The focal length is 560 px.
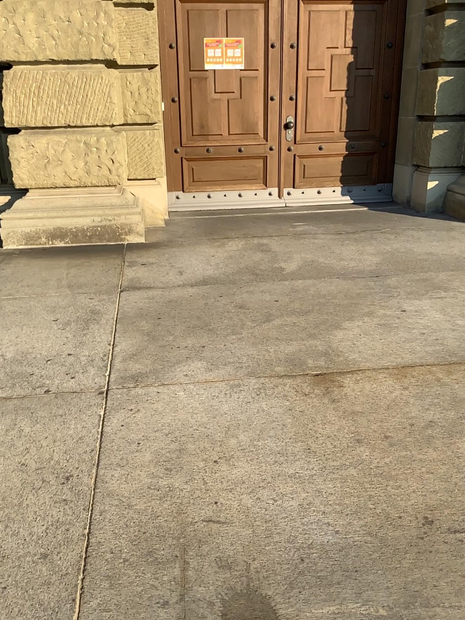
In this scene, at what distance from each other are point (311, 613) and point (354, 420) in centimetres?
92

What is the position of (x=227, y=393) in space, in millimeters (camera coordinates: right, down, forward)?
(-24, 358, 2416)

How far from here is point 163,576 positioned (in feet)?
4.87

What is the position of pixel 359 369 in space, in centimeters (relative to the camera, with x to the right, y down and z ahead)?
(59, 28, 262)

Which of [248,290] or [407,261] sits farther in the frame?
[407,261]

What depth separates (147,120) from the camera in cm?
484

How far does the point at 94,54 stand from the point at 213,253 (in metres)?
1.92

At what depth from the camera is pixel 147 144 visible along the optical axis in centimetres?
491

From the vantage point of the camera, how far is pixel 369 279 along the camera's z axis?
3875 mm

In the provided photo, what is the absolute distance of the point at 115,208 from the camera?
4888mm

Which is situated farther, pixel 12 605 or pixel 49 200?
pixel 49 200

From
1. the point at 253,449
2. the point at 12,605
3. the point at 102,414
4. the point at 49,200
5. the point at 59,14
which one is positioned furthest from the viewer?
the point at 49,200

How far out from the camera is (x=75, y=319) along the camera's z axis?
127 inches

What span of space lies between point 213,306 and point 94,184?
2196mm

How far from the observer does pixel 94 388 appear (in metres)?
2.47

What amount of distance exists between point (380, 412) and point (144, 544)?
1095mm

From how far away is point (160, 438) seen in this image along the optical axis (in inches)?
82.5

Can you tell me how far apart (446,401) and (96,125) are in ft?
12.4

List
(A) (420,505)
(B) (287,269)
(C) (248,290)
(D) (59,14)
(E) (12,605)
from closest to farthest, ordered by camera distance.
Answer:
1. (E) (12,605)
2. (A) (420,505)
3. (C) (248,290)
4. (B) (287,269)
5. (D) (59,14)

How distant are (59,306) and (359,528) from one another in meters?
2.39

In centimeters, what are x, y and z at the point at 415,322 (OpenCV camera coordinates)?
(102, 7, 316)

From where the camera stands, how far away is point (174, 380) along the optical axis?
2524 millimetres

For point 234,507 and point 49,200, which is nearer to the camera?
point 234,507
